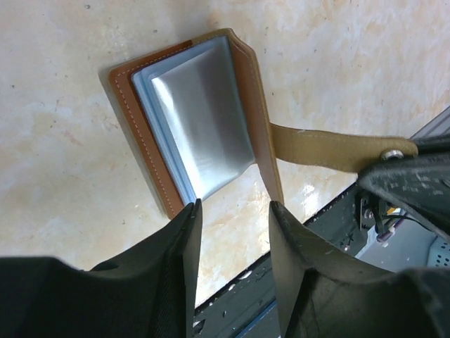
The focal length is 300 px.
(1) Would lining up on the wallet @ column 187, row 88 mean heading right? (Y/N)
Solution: N.
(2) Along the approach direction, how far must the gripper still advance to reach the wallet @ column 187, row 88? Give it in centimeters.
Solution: 7.1 cm.
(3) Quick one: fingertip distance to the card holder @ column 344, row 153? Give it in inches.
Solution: 2.4 in.
